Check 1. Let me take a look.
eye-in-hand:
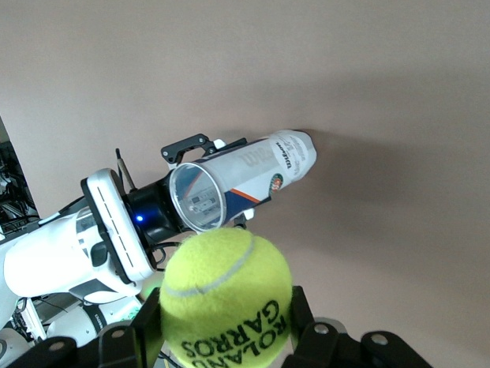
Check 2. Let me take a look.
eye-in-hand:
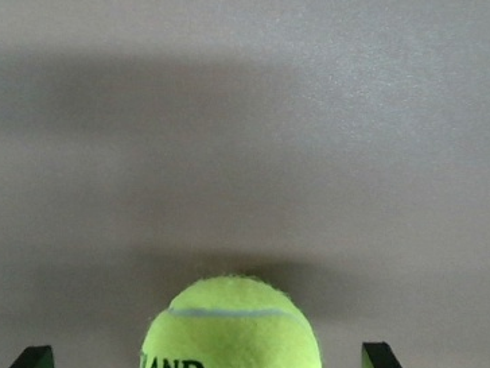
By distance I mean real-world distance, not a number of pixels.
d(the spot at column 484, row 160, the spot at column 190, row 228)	12.2 cm
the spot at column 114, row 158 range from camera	20.8 cm
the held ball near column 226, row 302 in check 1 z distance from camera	11.1 cm
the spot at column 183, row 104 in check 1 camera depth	57.4 cm
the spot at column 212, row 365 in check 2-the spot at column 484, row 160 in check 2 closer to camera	The spot at column 212, row 365 in check 2
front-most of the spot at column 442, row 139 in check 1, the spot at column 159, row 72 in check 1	The spot at column 442, row 139 in check 1
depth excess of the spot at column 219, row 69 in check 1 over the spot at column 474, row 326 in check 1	11.3 cm
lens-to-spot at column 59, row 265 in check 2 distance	21.6 cm
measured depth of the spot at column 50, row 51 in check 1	81.9 cm
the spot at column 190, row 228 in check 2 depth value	21.4 cm
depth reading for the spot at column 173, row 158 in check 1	38.3 cm
